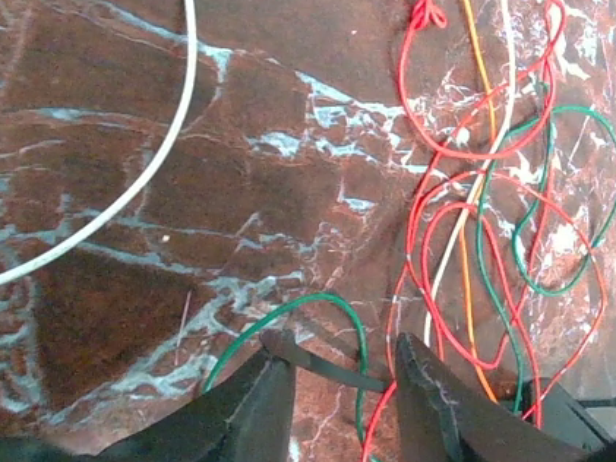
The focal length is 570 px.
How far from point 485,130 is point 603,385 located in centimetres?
19.0

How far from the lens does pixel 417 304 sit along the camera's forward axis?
0.207m

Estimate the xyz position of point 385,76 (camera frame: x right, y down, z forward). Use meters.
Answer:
(0.025, -0.050, 0.188)

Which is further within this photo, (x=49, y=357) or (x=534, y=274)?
(x=534, y=274)

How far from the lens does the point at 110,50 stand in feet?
0.440

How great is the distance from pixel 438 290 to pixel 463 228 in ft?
0.087

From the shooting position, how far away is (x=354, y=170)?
0.183 meters

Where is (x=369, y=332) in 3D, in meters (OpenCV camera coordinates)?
(0.021, 0.035, 0.193)

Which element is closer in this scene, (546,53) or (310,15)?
(310,15)

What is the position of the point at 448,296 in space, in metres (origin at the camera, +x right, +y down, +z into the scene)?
(0.054, 0.025, 0.218)

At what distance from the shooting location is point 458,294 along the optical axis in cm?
22.2

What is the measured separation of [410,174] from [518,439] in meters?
0.136

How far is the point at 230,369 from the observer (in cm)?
15.9

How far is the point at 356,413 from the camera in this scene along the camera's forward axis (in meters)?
0.190

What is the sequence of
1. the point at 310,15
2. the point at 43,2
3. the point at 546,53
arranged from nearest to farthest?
1. the point at 43,2
2. the point at 310,15
3. the point at 546,53

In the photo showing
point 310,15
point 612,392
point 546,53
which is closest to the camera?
point 310,15

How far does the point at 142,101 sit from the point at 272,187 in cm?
4.2

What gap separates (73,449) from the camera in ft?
0.441

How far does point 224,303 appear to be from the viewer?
0.515 feet

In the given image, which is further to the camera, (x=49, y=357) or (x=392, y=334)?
(x=392, y=334)

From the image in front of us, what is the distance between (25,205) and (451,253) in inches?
5.80

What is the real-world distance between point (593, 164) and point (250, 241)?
205 mm

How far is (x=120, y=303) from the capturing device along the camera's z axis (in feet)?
0.457
